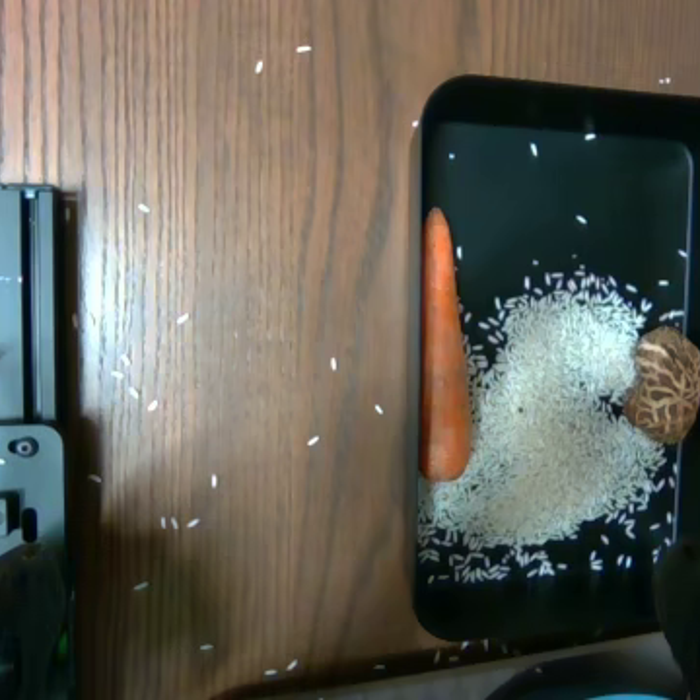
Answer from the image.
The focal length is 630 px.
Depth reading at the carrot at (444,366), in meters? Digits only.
0.311
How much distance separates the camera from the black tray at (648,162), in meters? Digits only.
0.352
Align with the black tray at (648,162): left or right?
right
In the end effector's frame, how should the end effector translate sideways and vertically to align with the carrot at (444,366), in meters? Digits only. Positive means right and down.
(0.041, 0.071)
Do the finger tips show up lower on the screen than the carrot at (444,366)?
yes
